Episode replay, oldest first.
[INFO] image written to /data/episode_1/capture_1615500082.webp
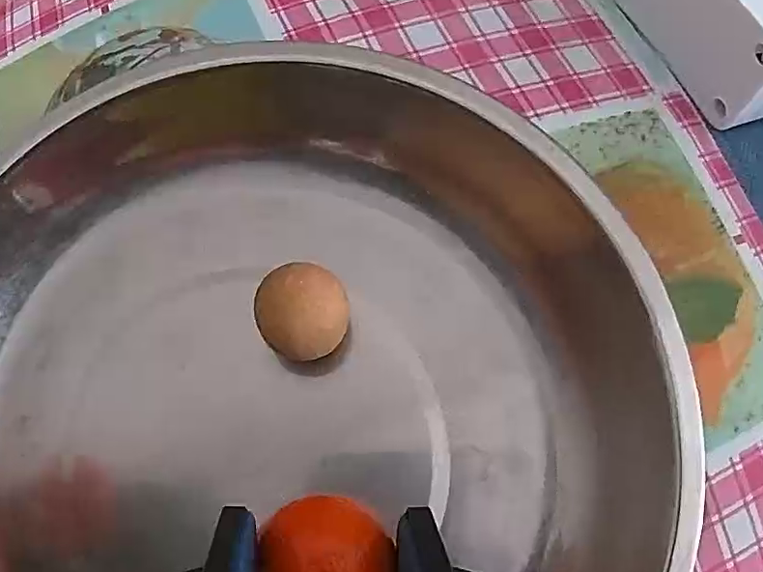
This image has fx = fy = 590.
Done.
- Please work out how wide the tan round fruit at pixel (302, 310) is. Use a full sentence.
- The span of the tan round fruit at pixel (302, 310) from edge to edge is 1.0 inches.
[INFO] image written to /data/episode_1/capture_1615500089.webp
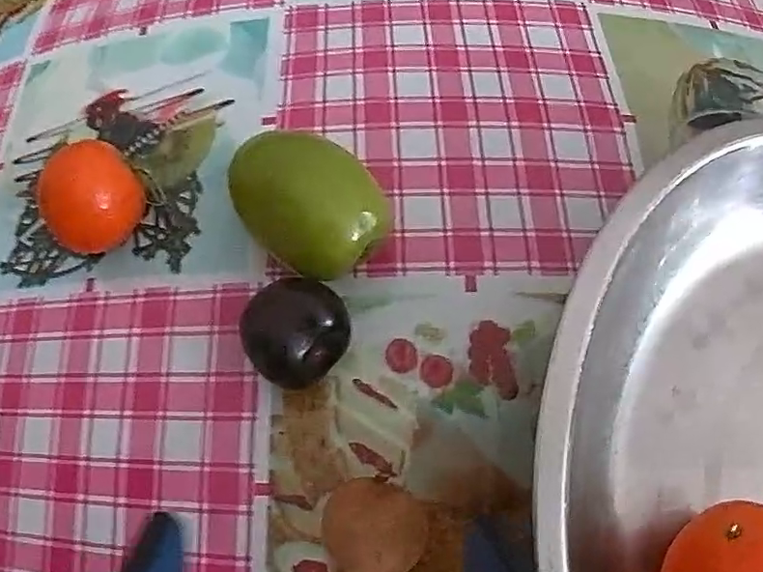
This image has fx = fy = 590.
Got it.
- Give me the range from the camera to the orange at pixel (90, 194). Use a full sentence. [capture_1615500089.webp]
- The camera is separated from the orange at pixel (90, 194) by 6.5 inches.
